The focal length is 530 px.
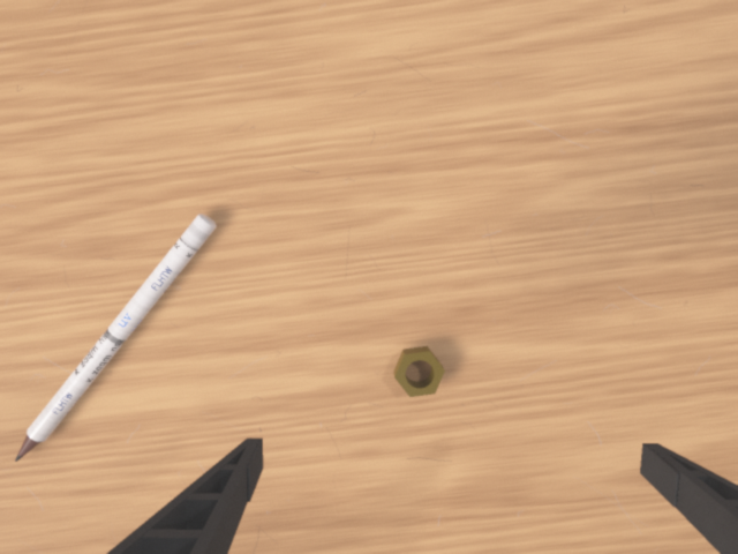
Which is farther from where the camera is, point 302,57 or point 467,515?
point 467,515

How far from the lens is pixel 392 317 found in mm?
237

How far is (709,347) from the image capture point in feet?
0.78

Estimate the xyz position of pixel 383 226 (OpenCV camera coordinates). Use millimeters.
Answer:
(6, -22, 233)

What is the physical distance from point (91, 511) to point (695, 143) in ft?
1.05

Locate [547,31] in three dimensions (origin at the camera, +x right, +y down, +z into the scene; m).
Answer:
(0.076, -0.104, 0.224)

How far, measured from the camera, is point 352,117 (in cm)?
22.8

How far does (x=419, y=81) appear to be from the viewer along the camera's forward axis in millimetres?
227

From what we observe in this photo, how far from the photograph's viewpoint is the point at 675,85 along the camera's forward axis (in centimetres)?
22.7

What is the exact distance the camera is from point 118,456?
24.4cm

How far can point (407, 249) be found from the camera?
0.768 feet

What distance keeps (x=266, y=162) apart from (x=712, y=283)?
0.20 metres

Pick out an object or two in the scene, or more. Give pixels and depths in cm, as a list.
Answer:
- nut (419, 386): 23.3 cm
- pen (118, 332): 22.9 cm

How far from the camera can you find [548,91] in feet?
0.74

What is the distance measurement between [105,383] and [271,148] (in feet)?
0.43

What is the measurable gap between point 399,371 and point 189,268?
104 millimetres
